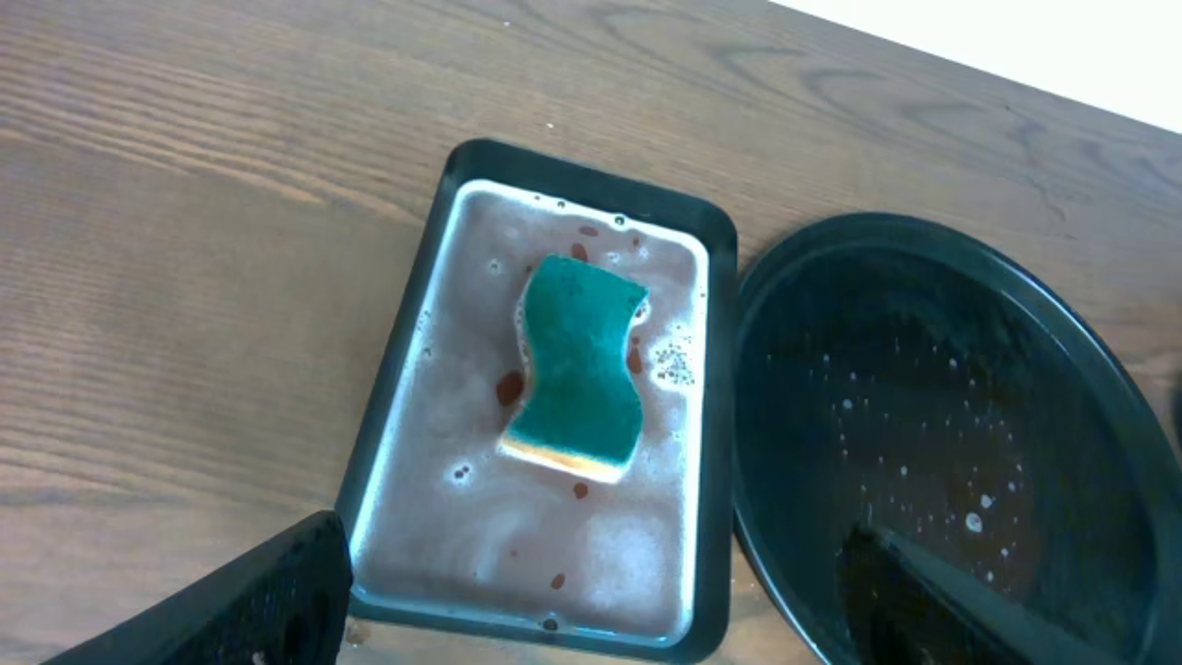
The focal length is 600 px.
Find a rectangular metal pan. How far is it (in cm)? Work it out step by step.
Position in the image: (398, 462)
Edge pixels: (379, 373), (730, 423)
Apparent span = √((730 - 379)² + (423 - 373)²) = 355 px
Real span ≈ 19.3 cm
Depth = focal length × real span / apparent span = 600 × 19.3 / 355 = 32.6 cm
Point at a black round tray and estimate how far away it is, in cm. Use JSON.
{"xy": [1081, 398], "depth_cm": 45.9}
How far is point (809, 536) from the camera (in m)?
0.35
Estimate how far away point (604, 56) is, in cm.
49.2
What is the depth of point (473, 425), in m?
0.32
